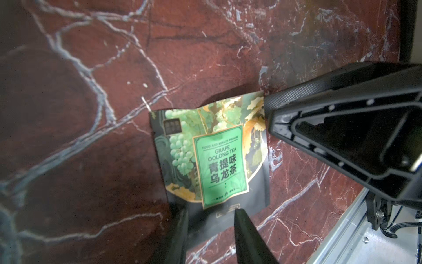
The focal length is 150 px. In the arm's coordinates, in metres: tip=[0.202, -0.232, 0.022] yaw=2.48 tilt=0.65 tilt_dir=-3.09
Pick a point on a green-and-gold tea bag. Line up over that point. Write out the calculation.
Green-and-gold tea bag: at (212, 155)
Going straight down, the gripper lands at: (205, 209)
Offset right in the picture ≈ 0.003 m
Offset up in the picture ≈ 0.035 m
Picture right, in the arm's axes = (cos(yaw), sin(yaw)) = (cos(2.48), sin(2.48)) = (-0.789, 0.614)
Picture up, in the arm's axes = (-sin(yaw), cos(yaw)) = (-0.614, -0.789)
Move = offset right · picture right + offset up · picture up = 0.003 · (-0.789, 0.614) + 0.035 · (-0.614, -0.789) = (-0.024, -0.026) m
Target = tip + move = (0.202, -0.232) + (-0.024, -0.026) = (0.178, -0.258) m
Length of the move = √((-0.024)² + (-0.026)²) = 0.035 m
Lined up before the move (within 0.02 m)? 0.035 ≥ 0.02, so no
